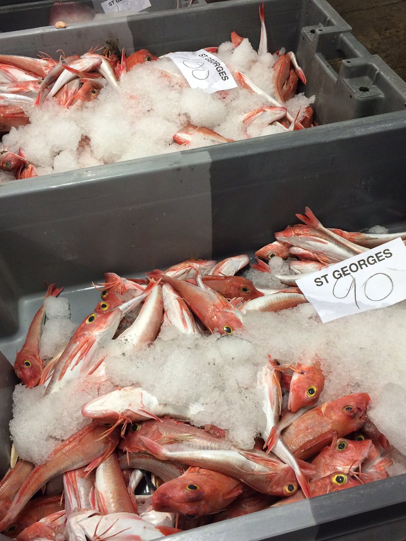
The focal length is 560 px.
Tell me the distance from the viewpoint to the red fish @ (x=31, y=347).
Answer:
Its depth is about 1131 mm.
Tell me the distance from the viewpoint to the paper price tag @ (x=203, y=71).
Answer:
Its depth is about 1478 mm.
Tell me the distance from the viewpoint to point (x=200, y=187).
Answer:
Its depth is about 1189 mm.
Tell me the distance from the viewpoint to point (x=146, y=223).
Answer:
Its depth is about 1232 mm.
